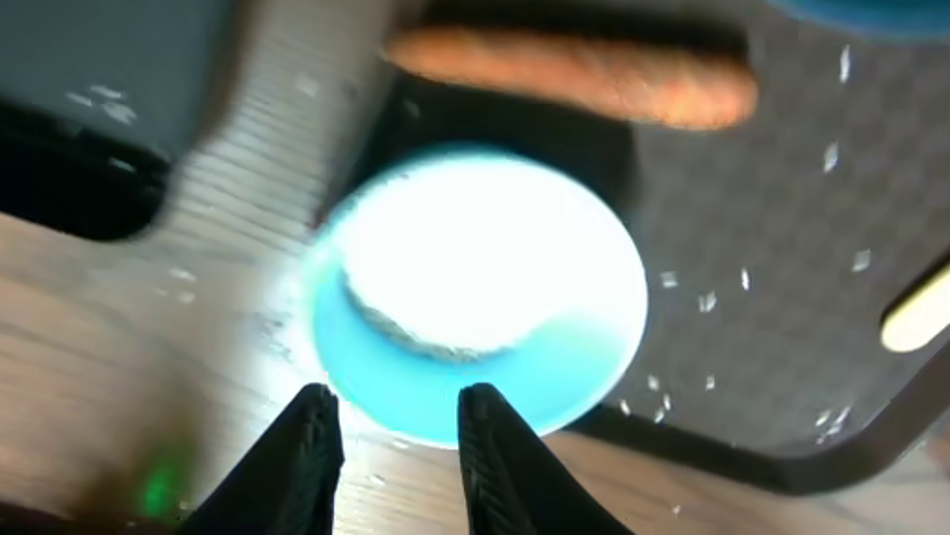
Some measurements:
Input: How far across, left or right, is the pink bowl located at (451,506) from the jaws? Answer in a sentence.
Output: I can't see the pink bowl here.
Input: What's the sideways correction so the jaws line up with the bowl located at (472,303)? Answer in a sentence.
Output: The side-to-side move that centers the gripper on the bowl located at (472,303) is 3.5 centimeters right.
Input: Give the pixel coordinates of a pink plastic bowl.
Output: I don't see a pink plastic bowl.
